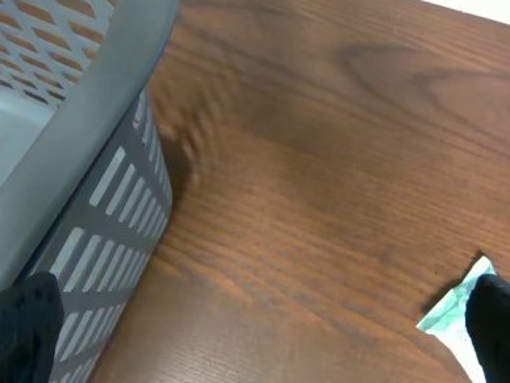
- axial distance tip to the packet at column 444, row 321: 18 cm.
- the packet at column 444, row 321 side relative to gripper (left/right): Right.
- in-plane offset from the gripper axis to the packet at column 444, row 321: Right by 15 cm; down by 21 cm.
